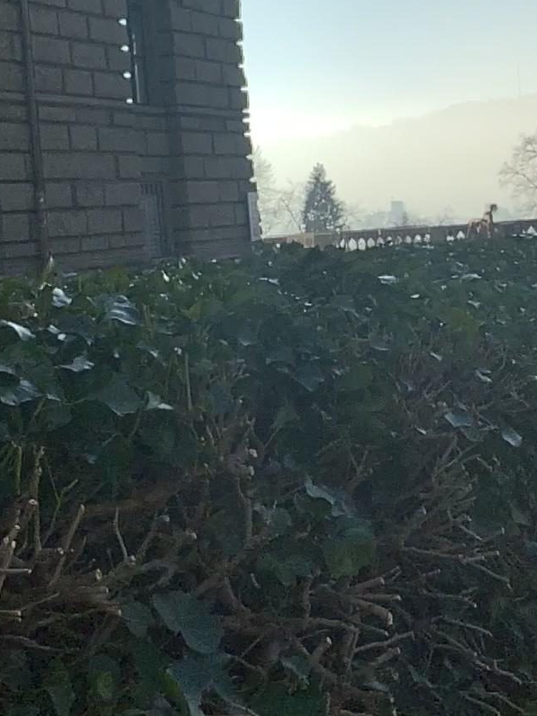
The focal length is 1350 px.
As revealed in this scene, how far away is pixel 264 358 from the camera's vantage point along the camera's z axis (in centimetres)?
183

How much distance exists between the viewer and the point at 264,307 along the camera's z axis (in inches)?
74.9

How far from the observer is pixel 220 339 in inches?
67.8

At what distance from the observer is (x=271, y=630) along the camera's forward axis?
5.61 ft

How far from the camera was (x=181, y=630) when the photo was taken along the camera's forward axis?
1470 millimetres

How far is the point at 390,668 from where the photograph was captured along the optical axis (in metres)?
1.95

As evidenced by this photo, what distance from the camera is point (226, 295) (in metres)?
1.85
